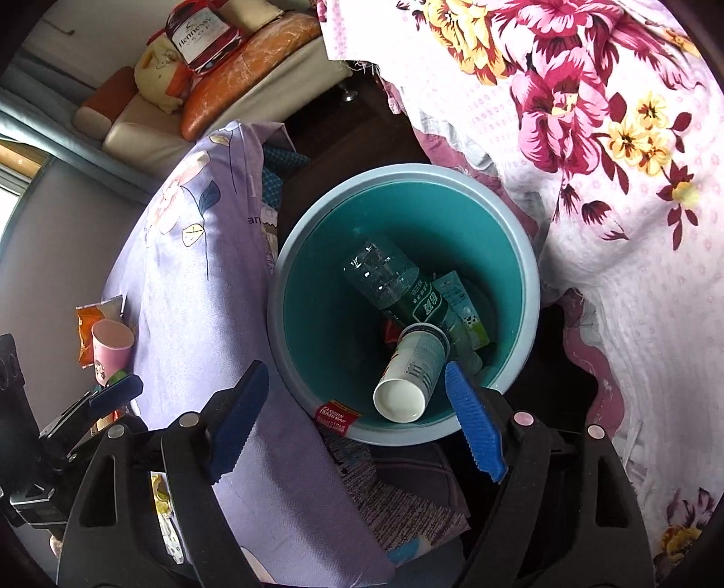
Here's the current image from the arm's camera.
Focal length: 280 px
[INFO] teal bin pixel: (516, 235)
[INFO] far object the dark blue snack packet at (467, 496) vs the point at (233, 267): no dark blue snack packet in this image
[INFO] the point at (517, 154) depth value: 0.191 metres
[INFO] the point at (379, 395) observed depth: 0.210 metres
